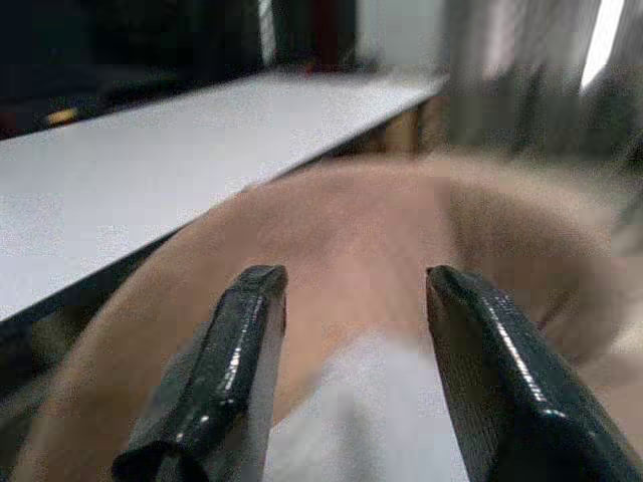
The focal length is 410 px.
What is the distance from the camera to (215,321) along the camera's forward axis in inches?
2.82

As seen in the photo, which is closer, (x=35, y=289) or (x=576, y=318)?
(x=35, y=289)

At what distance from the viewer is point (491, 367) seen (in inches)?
2.63

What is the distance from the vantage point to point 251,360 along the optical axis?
0.06 m

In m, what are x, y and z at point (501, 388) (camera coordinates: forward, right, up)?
(0.063, 0.027, -0.022)

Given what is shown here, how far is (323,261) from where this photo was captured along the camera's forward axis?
0.44 m

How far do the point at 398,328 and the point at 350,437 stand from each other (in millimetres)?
146

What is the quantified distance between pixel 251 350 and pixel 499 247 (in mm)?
575

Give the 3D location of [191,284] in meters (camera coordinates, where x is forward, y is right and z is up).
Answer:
(0.380, -0.124, -0.040)

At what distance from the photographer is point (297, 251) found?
437 millimetres

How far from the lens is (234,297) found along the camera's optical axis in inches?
3.08

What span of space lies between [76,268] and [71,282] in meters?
0.03

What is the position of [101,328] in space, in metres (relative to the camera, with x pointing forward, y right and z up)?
(0.355, -0.194, -0.075)

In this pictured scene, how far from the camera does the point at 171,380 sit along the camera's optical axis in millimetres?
61

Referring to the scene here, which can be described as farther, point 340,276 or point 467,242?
point 467,242

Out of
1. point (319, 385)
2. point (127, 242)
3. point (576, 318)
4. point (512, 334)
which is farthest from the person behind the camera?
point (576, 318)

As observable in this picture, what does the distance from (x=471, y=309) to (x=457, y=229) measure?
1.698 feet

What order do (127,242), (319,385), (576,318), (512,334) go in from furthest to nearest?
1. (576,318)
2. (127,242)
3. (319,385)
4. (512,334)

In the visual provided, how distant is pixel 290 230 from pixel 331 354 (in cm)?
14.2

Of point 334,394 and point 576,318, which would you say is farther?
point 576,318

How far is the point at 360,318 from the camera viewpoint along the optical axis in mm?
437

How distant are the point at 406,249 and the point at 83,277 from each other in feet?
1.18

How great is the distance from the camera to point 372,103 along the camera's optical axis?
0.87 meters
